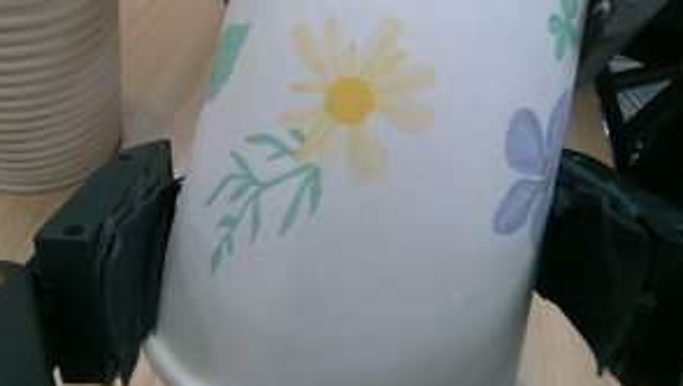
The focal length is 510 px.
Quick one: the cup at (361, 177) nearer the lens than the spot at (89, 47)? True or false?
True

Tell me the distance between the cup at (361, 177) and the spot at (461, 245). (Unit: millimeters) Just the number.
15

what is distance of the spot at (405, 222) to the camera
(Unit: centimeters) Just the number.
6.1

